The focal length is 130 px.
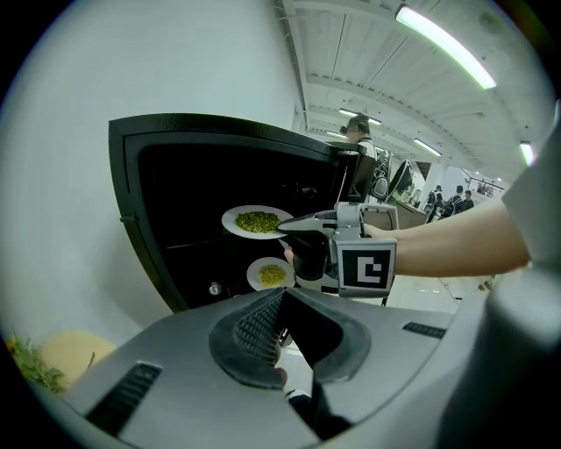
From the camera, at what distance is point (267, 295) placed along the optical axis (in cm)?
8.9

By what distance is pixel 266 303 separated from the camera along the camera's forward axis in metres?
0.080

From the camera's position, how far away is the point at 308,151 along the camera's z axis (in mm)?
194

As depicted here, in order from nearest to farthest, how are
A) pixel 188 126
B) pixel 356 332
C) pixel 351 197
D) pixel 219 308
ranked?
1. pixel 356 332
2. pixel 219 308
3. pixel 188 126
4. pixel 351 197

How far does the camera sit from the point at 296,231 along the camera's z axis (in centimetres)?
21.1

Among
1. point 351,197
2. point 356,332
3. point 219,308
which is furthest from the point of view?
point 351,197

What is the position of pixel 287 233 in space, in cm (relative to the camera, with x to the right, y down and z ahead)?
(0.8, 1.8, 22.2)

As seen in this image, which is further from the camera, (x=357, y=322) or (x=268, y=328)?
(x=268, y=328)

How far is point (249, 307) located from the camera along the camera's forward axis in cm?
7.3

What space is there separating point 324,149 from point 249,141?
13.4 cm

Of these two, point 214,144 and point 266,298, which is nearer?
point 266,298

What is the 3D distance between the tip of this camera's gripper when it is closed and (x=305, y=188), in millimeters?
224

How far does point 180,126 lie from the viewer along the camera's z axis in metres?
0.097

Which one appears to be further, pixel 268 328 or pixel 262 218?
pixel 262 218

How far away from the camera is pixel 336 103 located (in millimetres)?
2749

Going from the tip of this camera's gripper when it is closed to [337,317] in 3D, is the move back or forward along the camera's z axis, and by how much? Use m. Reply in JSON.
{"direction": "back", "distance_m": 0.051}

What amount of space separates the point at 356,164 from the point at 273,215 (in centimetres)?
19.3

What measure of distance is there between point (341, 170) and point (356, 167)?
0.033 m

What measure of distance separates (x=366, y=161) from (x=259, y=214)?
23.6 cm

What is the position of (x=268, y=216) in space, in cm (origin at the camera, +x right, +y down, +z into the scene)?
(-2.8, -1.4, 27.1)

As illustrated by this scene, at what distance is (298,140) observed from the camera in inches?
6.92

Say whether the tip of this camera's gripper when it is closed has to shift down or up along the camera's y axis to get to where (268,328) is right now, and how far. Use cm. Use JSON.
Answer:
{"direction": "down", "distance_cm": 2.2}

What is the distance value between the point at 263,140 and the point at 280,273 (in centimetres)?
36.2

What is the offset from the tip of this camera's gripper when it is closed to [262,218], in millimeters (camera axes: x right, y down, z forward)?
(-47, -62, 147)

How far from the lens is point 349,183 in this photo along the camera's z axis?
24.7cm

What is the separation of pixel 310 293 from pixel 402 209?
353.2cm

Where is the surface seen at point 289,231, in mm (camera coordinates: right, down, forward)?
(12, 13, 217)
